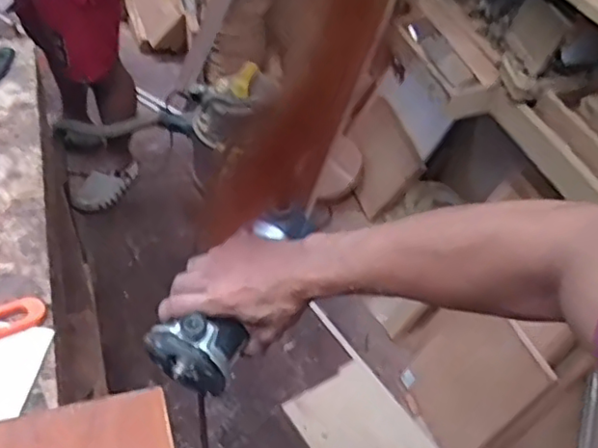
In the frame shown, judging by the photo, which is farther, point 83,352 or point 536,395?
point 536,395

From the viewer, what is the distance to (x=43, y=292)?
2.238ft

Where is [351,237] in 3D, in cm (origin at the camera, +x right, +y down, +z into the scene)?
(4.3, 1.2, 51.7)

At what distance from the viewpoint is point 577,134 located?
3.773ft

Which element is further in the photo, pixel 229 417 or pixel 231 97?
pixel 231 97

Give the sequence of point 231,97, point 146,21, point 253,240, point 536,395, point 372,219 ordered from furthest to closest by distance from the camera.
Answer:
point 146,21
point 372,219
point 231,97
point 536,395
point 253,240

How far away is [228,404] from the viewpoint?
146.9 centimetres

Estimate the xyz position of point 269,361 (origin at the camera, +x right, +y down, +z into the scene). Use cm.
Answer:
(-7.8, 36.1, 158.2)

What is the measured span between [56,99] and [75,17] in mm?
618

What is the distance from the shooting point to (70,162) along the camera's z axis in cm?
200.7

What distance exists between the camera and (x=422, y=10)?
1572 mm

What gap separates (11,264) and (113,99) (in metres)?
1.244

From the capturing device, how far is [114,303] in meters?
1.840

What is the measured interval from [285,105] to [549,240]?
57.53 inches

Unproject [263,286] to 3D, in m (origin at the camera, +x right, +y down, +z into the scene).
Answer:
(-0.031, 0.055, 0.531)

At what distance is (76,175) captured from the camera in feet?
6.585

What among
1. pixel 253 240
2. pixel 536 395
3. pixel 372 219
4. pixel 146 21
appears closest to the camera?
pixel 253 240

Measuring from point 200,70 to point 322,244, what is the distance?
2134 mm

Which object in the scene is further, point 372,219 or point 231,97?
point 372,219

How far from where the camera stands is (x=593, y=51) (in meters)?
1.155

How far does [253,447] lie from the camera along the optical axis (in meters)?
1.414

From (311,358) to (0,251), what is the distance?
1.027 metres

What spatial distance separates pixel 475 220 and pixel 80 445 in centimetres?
36.6
